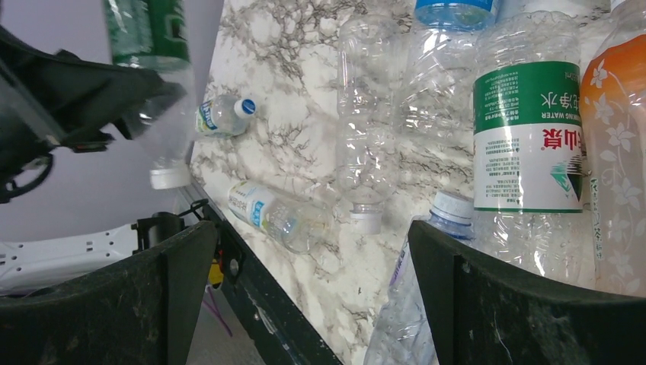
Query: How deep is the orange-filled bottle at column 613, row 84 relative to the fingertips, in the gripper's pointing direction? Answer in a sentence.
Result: In the gripper's forward direction, the gap from the tips to the orange-filled bottle at column 613, row 84 measures 2.5 inches.
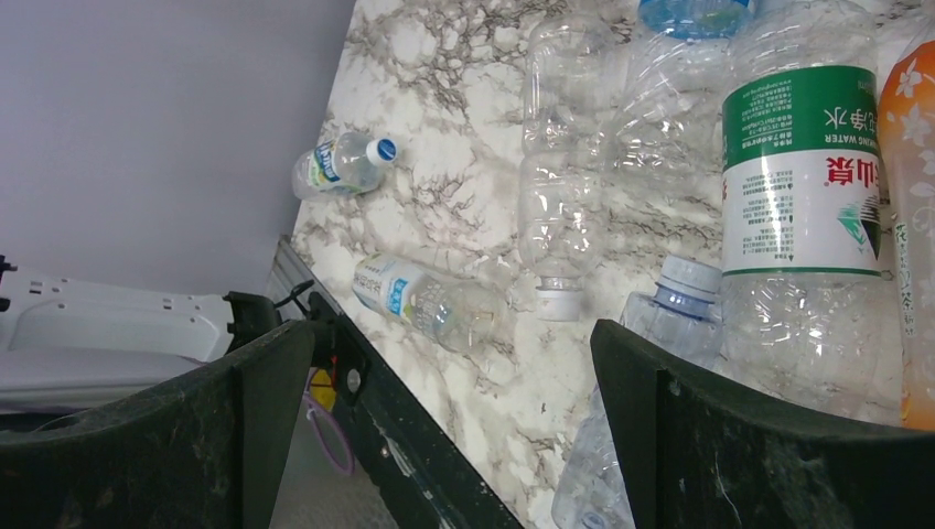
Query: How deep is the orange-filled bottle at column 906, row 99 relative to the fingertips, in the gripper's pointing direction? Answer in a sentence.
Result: In the gripper's forward direction, the gap from the tips to the orange-filled bottle at column 906, row 99 measures 3.4 inches.
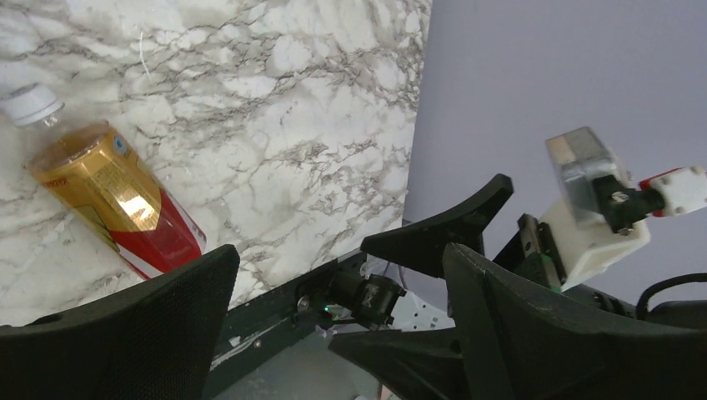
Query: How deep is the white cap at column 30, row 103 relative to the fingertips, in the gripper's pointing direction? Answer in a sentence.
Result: In the gripper's forward direction, the gap from the tips to the white cap at column 30, row 103 measures 5.0 inches.
